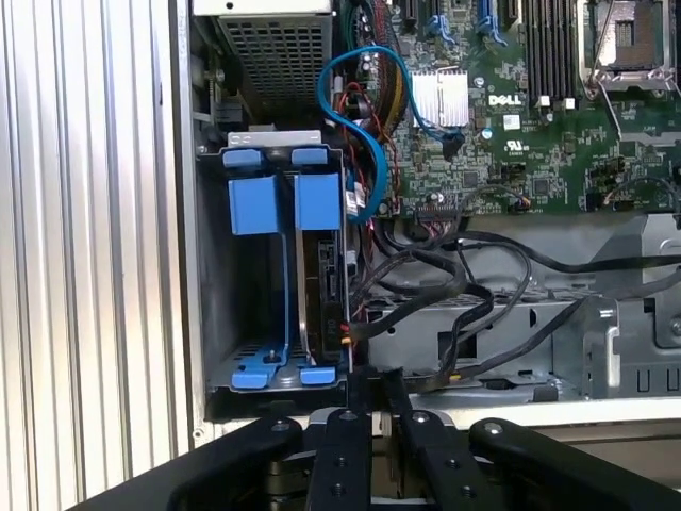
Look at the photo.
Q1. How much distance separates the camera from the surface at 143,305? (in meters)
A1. I'd say 0.338 m.

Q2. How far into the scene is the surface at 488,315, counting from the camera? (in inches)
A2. Looks like 10.4 in.

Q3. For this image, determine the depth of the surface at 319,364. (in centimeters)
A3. It's about 20.7 cm away.

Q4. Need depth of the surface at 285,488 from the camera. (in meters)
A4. It's roughly 0.095 m from the lens.

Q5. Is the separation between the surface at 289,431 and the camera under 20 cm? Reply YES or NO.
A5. YES

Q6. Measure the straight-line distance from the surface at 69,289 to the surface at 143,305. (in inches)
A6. Estimated: 2.3 in.

